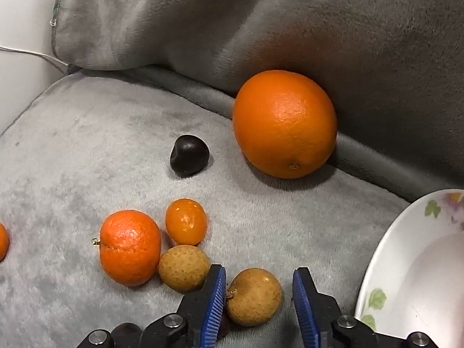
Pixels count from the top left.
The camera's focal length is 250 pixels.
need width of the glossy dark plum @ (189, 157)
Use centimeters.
To fit around the glossy dark plum @ (189, 157), the fingers should spread 2.6 cm.
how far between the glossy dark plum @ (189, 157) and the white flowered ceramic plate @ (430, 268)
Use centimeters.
The vector from the glossy dark plum @ (189, 157) to the white flowered ceramic plate @ (430, 268) has a length of 16.5 cm.
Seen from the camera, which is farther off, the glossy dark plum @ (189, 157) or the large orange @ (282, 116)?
Of the glossy dark plum @ (189, 157) and the large orange @ (282, 116), the one sitting further away is the glossy dark plum.
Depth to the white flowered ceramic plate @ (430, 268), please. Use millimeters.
The white flowered ceramic plate @ (430, 268) is at a depth of 120 mm.
